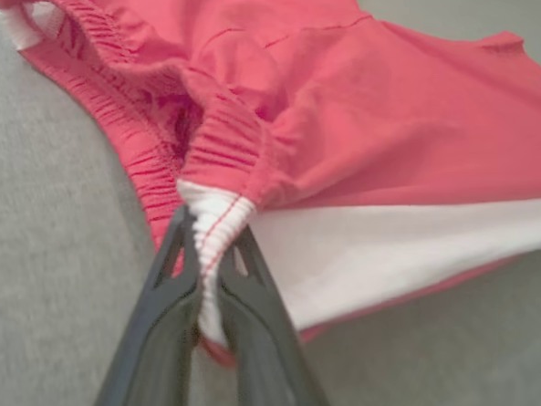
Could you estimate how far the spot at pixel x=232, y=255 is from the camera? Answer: It's about 8.9 centimeters away.
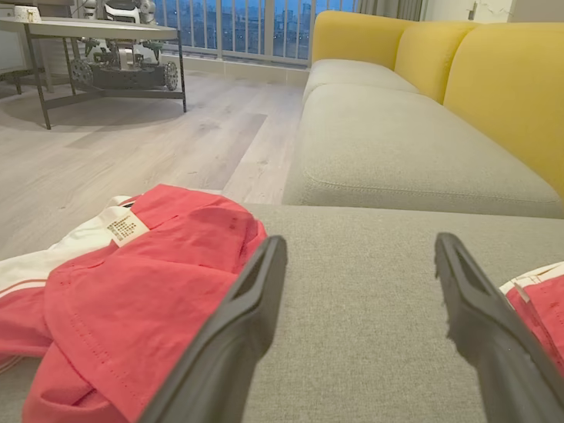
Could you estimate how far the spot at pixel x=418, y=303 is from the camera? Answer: It's about 32.2 centimeters away.
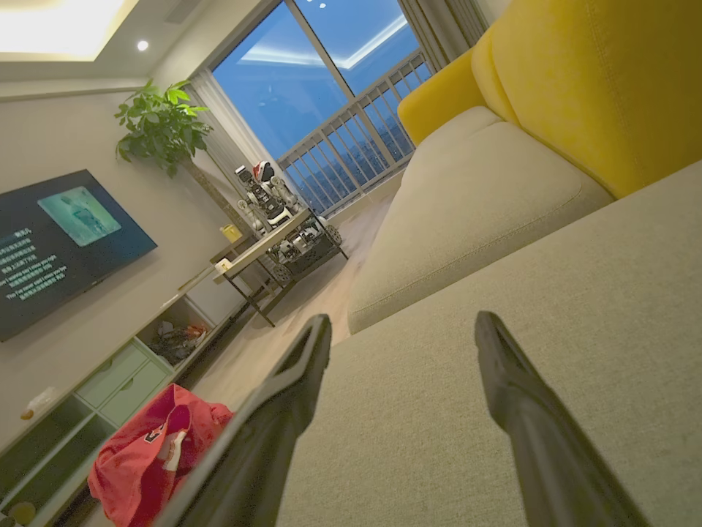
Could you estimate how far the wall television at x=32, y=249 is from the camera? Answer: It's about 221.8 centimeters away.
